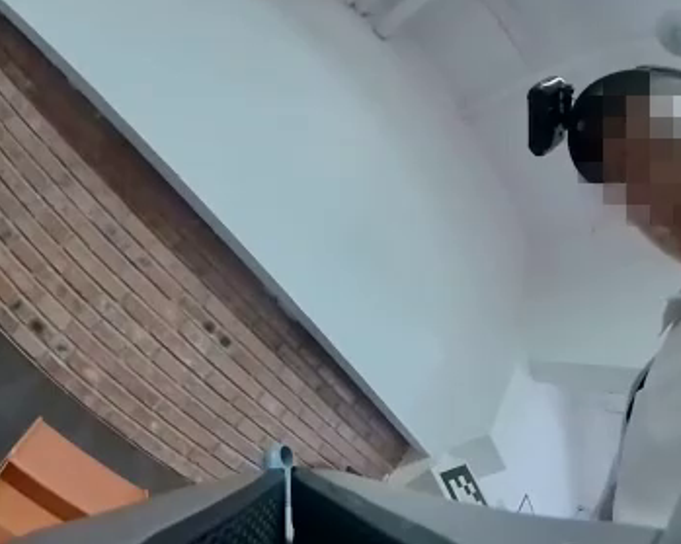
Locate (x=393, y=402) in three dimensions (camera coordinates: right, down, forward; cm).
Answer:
(22.1, 50.4, 109.3)

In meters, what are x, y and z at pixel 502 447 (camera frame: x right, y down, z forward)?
(0.816, 0.795, 1.213)

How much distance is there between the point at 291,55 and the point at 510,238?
5.313 feet

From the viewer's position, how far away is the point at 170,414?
732 mm

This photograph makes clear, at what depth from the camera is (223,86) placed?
863mm

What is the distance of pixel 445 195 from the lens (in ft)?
4.797

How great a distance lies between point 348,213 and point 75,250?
89.3cm

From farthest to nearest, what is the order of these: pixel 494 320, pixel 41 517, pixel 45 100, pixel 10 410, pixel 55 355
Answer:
pixel 494 320 > pixel 45 100 > pixel 55 355 > pixel 10 410 > pixel 41 517

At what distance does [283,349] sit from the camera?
0.998 m

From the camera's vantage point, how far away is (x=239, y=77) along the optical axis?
901 mm

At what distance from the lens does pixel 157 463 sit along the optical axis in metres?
0.657

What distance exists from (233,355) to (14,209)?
832mm

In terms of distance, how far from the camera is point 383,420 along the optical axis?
4.048ft

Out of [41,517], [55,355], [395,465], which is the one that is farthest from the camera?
[395,465]

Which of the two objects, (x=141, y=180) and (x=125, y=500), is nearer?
(x=125, y=500)

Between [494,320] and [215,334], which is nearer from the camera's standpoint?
[215,334]

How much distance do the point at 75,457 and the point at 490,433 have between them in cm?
146.5

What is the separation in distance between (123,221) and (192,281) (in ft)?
0.931

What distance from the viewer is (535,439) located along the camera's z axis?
1.599 meters

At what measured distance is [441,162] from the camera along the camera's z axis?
149.3 cm

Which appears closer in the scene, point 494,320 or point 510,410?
point 510,410

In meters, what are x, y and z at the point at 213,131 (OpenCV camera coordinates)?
(-0.363, -0.440, 0.822)

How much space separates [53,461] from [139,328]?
52.8 centimetres
